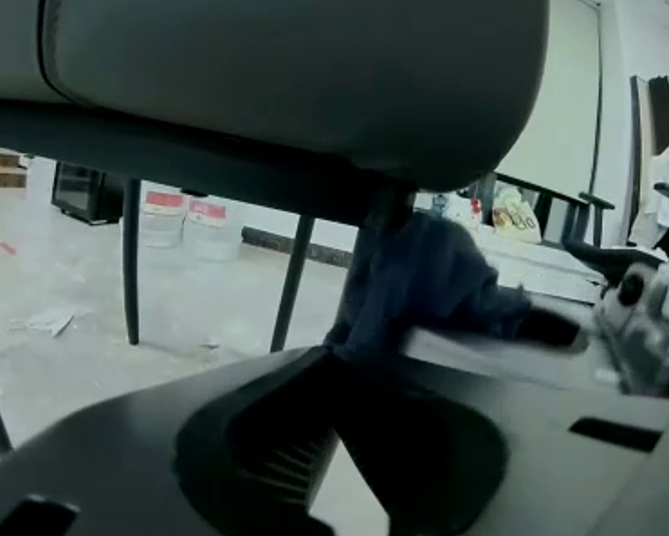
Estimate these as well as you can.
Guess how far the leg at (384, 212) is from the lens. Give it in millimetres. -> Approximately 146 millimetres.
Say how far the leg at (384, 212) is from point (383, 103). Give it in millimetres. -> Approximately 61 millimetres.
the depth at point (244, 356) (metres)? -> Approximately 0.605 metres.
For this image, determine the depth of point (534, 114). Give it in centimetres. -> Approximately 148.8 centimetres.
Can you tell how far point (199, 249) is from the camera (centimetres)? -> Approximately 111.3 centimetres.
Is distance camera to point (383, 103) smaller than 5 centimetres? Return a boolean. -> False
